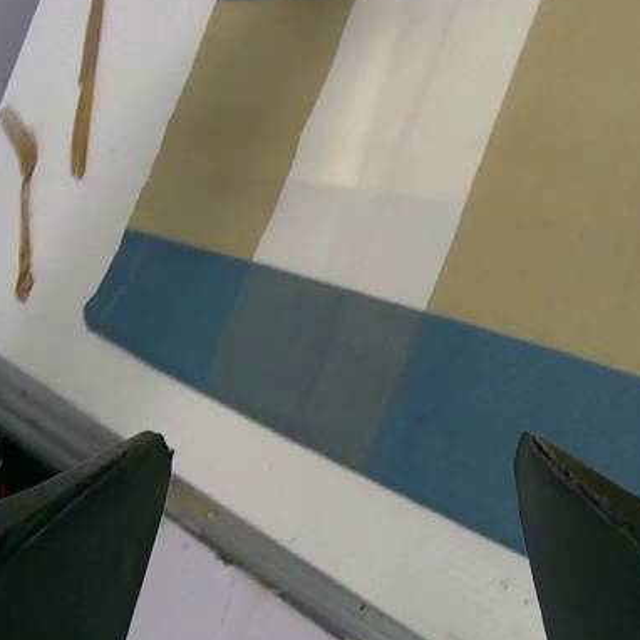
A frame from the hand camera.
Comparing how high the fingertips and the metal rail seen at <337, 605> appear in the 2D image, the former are higher.
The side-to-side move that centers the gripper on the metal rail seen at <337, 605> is 0.4 inches left.
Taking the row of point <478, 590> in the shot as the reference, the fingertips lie above it.
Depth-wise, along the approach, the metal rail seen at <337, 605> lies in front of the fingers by 1.8 inches.
